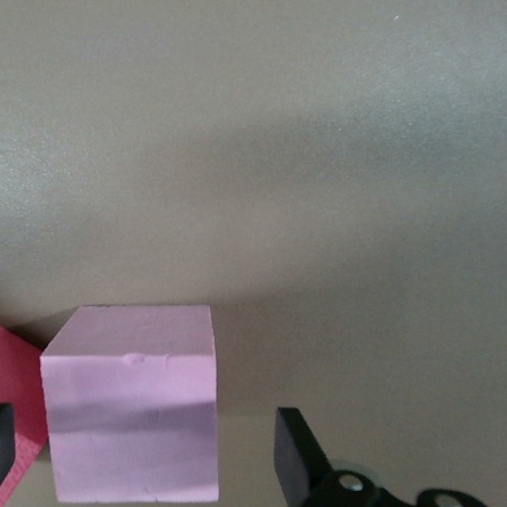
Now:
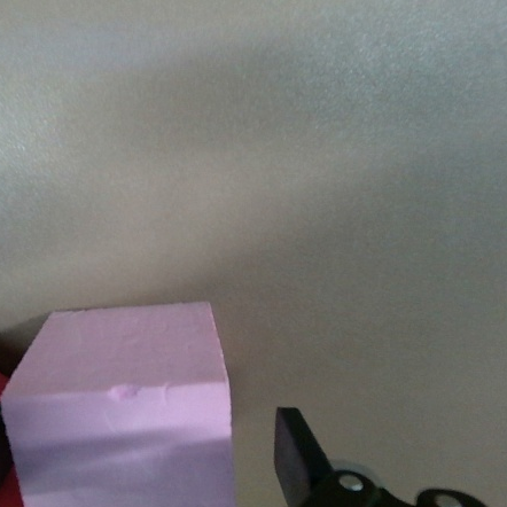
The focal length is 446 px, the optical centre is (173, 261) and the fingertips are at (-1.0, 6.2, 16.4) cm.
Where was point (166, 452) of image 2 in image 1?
[164, 410]
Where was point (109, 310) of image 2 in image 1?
[127, 307]
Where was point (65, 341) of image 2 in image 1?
[91, 325]
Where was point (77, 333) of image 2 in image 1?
[100, 320]
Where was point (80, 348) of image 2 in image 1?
[102, 329]
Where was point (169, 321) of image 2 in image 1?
[174, 316]
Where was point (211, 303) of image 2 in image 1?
[211, 307]
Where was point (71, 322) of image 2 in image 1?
[96, 313]
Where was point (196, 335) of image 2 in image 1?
[195, 326]
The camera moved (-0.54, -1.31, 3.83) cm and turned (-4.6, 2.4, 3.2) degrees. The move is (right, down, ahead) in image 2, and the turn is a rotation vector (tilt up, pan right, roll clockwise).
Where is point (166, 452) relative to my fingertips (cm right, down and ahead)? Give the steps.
Same point in image 1: (164, 410)
Lens distortion: small
With the camera's turn undone = (164, 410) rotated by (4.6, -2.4, -3.2) degrees = (153, 372)
Disparity in y = 372 - 452 = -80 px
Pixels from centre = 372 - 261 = 111 px
Depth = (focal length · move down - pixels from centre · move ahead) / disparity = (446 · (-1.31) - 111 · 3.83) / (-80) = (-584.26 - 425.13) / (-80) = -1009.39 / (-80) = 12.6 cm
Right of the camera = (x - centre x) · depth / focal length = (166 - 173) · 12.6 / 446 = -0.2 cm
Down from the camera = (y - centre y) · depth / focal length = (452 - 261) · 12.6 / 446 = 5.4 cm
From the fingertips = (right, down, depth) - fingertips = (-0.2, 5.4, 12.6) - (-1.0, 6.2, 16.4) = (0.8, -0.8, -3.8) cm
Is that point where the fingertips would close? maybe
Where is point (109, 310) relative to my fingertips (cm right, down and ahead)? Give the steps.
Same point in image 1: (127, 307)
Lens distortion: small
With the camera's turn undone = (127, 307) rotated by (4.6, -2.4, -3.2) degrees = (110, 274)
Disparity in y = 274 - 310 = -36 px
Pixels from centre = 274 - 261 = 13 px
Depth = (focal length · move down - pixels from centre · move ahead) / disparity = (446 · (-1.31) - 13 · 3.83) / (-36) = (-584.26 - 49.79) / (-36) = -634.05 / (-36) = 17.6 cm
Right of the camera = (x - centre x) · depth / focal length = (109 - 173) · 17.6 / 446 = -2.5 cm
Down from the camera = (y - centre y) · depth / focal length = (310 - 261) · 17.6 / 446 = 1.9 cm
From the fingertips = (right, down, depth) - fingertips = (-2.5, 1.9, 17.6) - (-1.0, 6.2, 16.4) = (-1.5, -4.3, 1.2) cm
Is that point where the fingertips would close? no
